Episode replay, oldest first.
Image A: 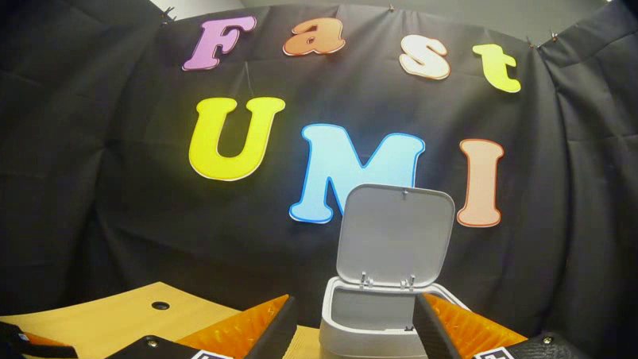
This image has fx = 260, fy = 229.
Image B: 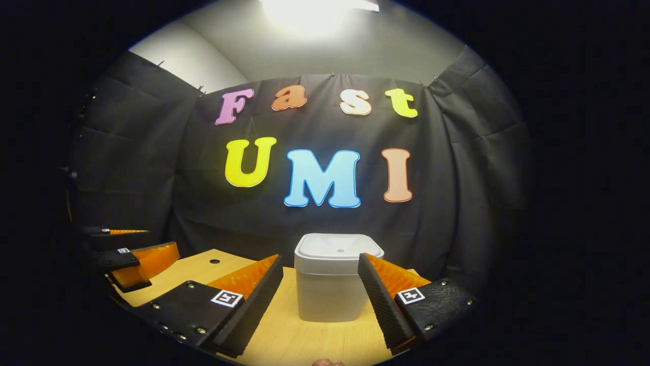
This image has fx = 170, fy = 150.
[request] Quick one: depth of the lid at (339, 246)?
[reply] 14.5 in
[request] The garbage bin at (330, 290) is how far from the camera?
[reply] 11.4 in
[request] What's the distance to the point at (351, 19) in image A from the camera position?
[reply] 31.8 in
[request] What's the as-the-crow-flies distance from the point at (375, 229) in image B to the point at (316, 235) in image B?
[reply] 15.0 in
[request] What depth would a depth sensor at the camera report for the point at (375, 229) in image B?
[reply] 28.6 in
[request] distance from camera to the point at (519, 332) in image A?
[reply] 20.4 in
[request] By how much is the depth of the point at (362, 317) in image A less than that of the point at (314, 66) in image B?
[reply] 22.8 in
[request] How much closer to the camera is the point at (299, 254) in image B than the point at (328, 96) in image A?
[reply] 17.1 in
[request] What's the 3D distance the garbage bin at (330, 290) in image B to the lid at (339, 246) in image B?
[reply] 5.0 in
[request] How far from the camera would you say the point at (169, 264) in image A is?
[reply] 27.6 in
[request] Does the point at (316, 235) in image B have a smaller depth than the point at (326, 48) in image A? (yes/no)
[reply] Yes
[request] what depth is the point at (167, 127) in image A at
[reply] 30.0 in
